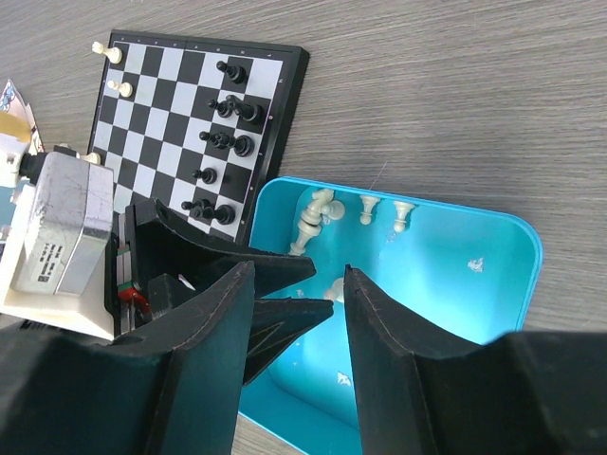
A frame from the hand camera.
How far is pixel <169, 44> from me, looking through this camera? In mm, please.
390 mm or so.
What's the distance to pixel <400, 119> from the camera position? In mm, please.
Approximately 279 mm.
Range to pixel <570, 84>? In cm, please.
Close to 22.6 cm.
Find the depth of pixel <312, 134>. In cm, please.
Roughly 31.8 cm from the viewpoint.
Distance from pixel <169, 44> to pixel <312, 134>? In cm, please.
About 20.2 cm, straight-line.
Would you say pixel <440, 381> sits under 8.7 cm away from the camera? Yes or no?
yes
